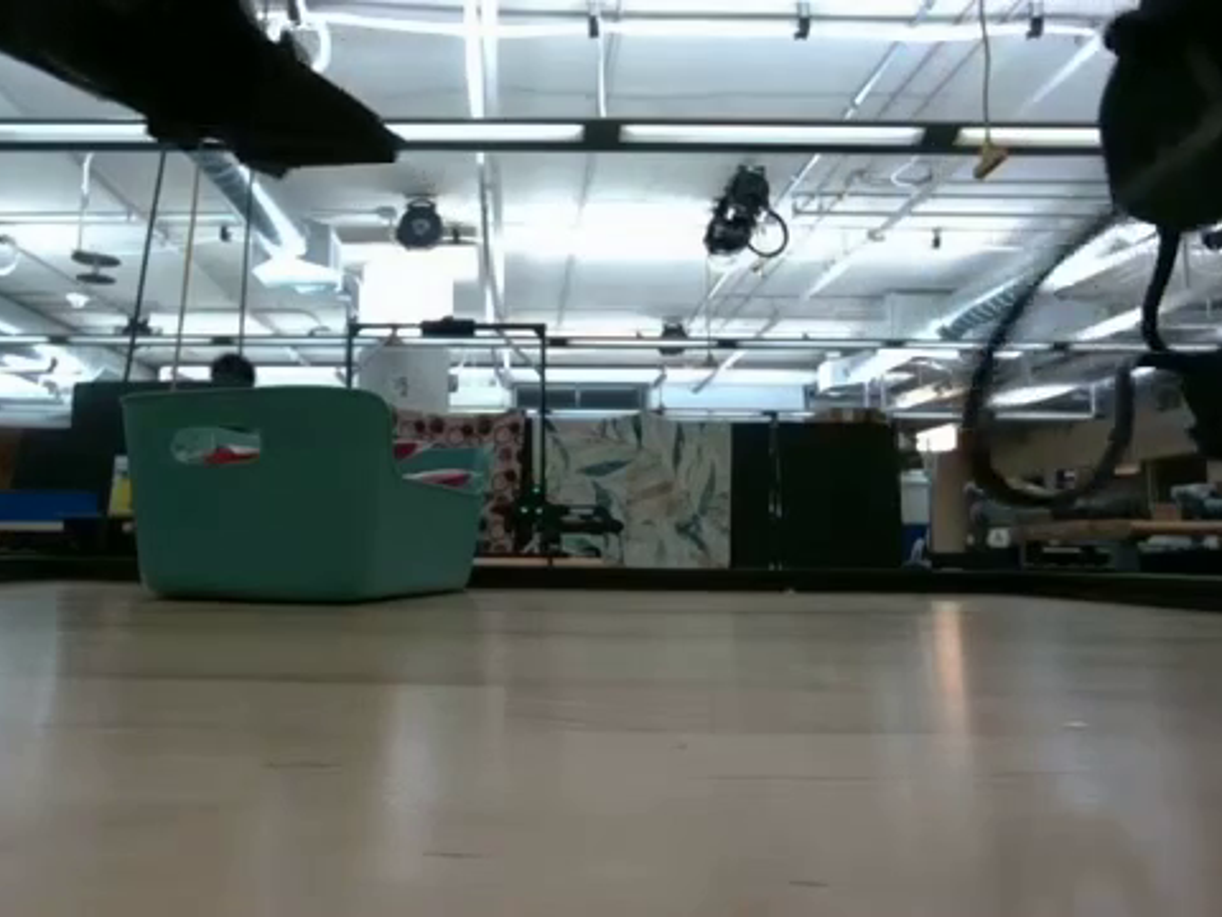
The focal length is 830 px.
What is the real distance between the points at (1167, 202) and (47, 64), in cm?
34.4
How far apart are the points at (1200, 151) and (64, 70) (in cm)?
34.0
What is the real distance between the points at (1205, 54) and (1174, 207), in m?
0.042
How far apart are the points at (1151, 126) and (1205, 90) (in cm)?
1.5
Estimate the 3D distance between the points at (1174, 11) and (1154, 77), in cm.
1.8
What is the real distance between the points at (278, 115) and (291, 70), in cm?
1.7
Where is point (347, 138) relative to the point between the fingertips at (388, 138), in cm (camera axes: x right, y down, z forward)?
-1.3, 0.7, -1.7
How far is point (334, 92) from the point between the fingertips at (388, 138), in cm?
2.9
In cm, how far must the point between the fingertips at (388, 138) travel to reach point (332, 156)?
3.3
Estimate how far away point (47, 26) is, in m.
0.251
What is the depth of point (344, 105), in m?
0.313
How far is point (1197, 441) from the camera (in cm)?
29.9
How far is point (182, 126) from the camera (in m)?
0.311
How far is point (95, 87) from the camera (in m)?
0.273
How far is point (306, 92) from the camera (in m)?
0.311
